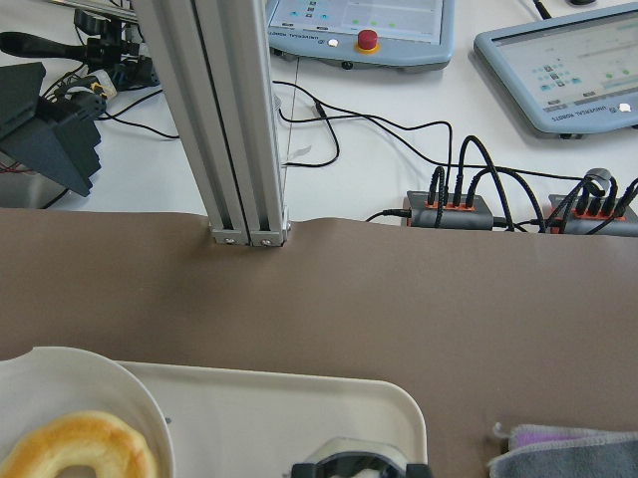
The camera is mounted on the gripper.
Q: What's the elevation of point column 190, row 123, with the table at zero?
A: 153 mm.
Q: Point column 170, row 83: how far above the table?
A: 184 mm.
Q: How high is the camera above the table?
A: 371 mm.
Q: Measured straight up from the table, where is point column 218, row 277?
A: 0 mm.
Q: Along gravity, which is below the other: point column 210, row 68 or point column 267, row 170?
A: Point column 267, row 170.
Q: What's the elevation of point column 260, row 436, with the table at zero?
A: 0 mm.
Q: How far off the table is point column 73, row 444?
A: 36 mm.
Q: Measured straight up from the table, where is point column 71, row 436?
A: 37 mm.
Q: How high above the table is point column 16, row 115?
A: 19 mm.
